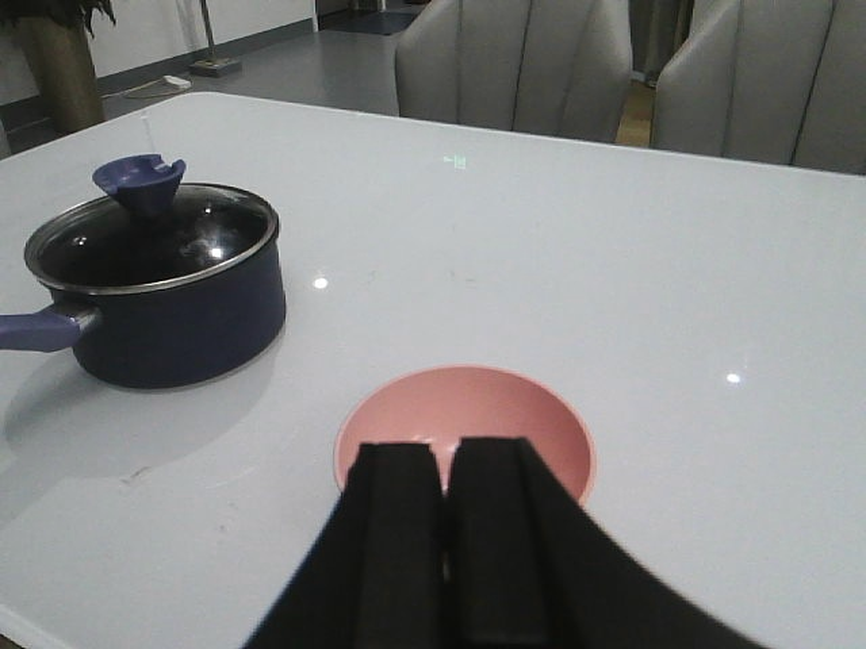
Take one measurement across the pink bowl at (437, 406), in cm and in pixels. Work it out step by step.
Actual size ≈ 13.0 cm
Opposite edges: (346, 422), (589, 437)
Size in pixels = √((589 − 346)² + (437 − 422)²) = 243 px
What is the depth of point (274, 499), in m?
0.393
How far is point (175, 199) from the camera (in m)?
0.531
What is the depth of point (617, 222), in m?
0.693
